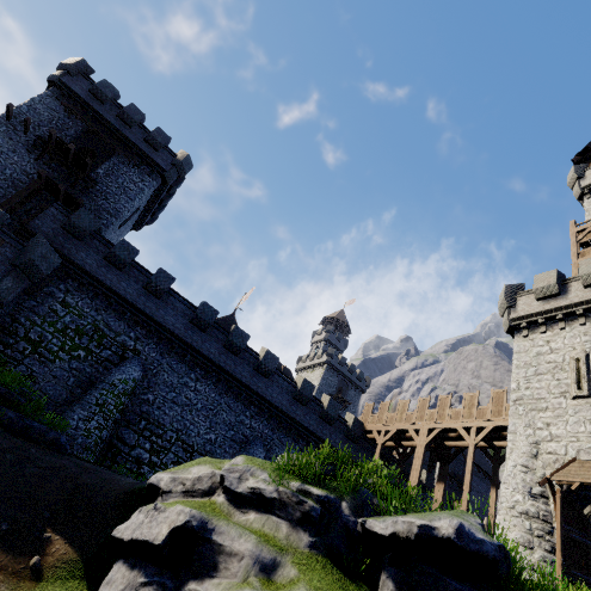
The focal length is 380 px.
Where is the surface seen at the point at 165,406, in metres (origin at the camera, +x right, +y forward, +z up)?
(-8.40, 25.50, -7.18)

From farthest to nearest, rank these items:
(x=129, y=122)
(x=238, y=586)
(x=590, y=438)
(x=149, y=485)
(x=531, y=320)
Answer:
(x=129, y=122) → (x=531, y=320) → (x=590, y=438) → (x=149, y=485) → (x=238, y=586)

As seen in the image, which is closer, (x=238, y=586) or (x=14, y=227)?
(x=238, y=586)

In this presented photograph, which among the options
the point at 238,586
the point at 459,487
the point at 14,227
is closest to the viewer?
the point at 238,586

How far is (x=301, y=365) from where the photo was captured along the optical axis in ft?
255

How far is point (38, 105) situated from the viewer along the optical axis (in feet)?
92.2

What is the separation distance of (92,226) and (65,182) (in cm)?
551

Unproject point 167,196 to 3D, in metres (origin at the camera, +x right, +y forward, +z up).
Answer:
(-12.12, 36.75, 9.49)

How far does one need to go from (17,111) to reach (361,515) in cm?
3294

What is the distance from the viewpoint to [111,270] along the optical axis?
2550 centimetres

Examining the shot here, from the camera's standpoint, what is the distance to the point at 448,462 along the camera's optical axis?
91.0ft

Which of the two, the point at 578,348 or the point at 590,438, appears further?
the point at 578,348

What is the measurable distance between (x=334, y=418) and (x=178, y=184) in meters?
24.7

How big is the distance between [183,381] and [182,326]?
3731 millimetres

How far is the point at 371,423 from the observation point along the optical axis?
32.5m

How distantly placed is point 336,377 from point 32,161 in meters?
57.2

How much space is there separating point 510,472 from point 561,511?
317cm

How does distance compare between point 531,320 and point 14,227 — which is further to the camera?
point 14,227

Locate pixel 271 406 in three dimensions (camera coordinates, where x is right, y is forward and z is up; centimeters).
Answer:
(-176, 2938, -839)

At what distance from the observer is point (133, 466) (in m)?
23.5

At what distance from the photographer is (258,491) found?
9586 millimetres

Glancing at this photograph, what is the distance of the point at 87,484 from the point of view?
1475 centimetres

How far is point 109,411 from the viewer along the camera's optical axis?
22420 millimetres
